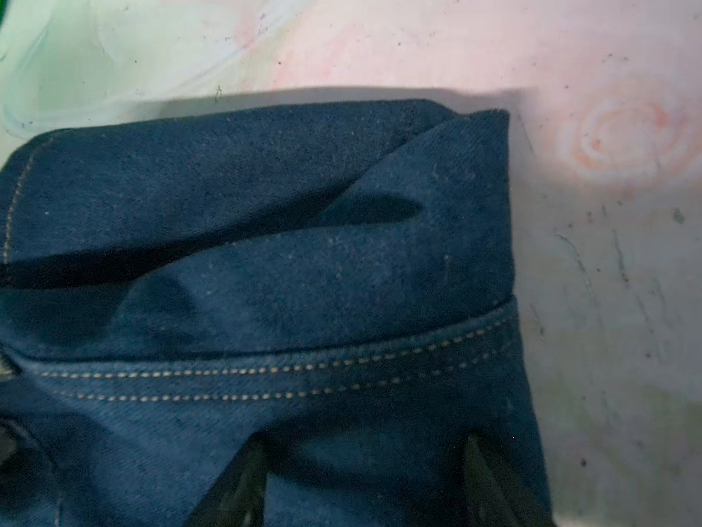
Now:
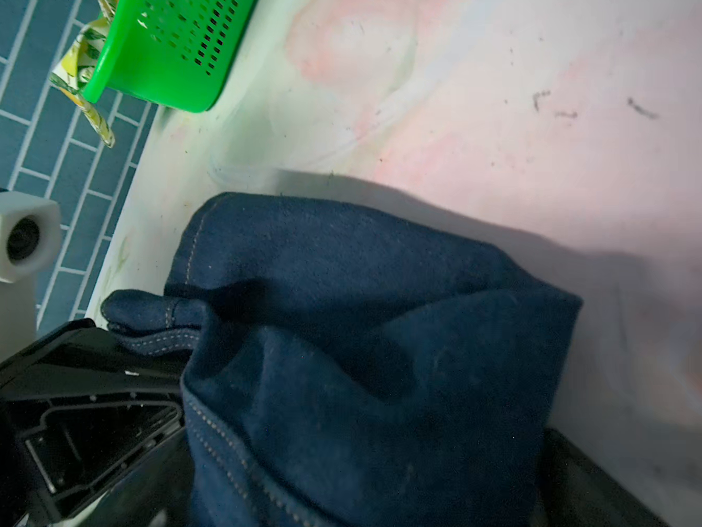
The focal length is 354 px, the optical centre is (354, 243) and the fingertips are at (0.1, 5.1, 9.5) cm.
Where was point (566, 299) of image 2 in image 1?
[501, 112]
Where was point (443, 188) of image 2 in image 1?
[358, 73]
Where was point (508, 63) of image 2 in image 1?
out of view
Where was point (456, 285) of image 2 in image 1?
[392, 145]
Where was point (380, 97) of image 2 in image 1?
[261, 0]
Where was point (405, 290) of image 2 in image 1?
[338, 168]
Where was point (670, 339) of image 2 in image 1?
[559, 138]
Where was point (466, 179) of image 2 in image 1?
[378, 61]
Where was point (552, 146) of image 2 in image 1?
[448, 19]
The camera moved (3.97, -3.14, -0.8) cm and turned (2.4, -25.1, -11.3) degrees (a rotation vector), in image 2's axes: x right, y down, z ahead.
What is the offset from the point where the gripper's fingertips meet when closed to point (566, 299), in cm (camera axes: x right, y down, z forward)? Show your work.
Same point in image 1: (501, 112)
Lens distortion: small
With the camera's turn undone = (501, 112) rotated by (-2.4, 25.1, 11.3) degrees = (772, 143)
Parallax in x = 772 - 566 = 206 px
Pixels from centre = 772 - 354 = 418 px
Depth = (focal length * move right - pixels from centre * move ahead) / parallax = (354 * 3.97 - 418 * (-0.8)) / 206 = (1405.38 - (-334.4)) / 206 = 1739.78 / 206 = 8.4 cm
Right of the camera = (x - centre x) * depth / focal length = (566 - 354) * 8.4 / 354 = 5.0 cm
Down from the camera = (y - centre y) * depth / focal length = (299 - 243) * 8.4 / 354 = 1.3 cm
Offset = (right, down, depth) - fingertips = (5.0, 1.3, 8.4) - (0.1, 5.1, 9.5) = (4.9, -3.8, -1.1) cm
Would closing now pinch that exact spot? no
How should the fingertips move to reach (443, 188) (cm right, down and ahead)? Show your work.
Same point in image 1: (358, 73)
Lens distortion: small
With the camera's turn undone = (358, 73) rotated by (-2.4, 25.1, 11.3) degrees = (560, 91)
Parallax in x = 560 - 443 = 117 px
Pixels from centre = 560 - 354 = 206 px
Depth = (focal length * move right - pixels from centre * move ahead) / parallax = (354 * 3.97 - 206 * (-0.8)) / 117 = (1405.38 - (-164.8)) / 117 = 1570.18 / 117 = 13.4 cm
Right of the camera = (x - centre x) * depth / focal length = (443 - 354) * 13.4 / 354 = 3.4 cm
Down from the camera = (y - centre y) * depth / focal length = (188 - 243) * 13.4 / 354 = -2.1 cm
Offset = (right, down, depth) - fingertips = (3.4, -2.1, 13.4) - (0.1, 5.1, 9.5) = (3.3, -7.2, 3.9) cm
Would closing now pinch that exact spot? no
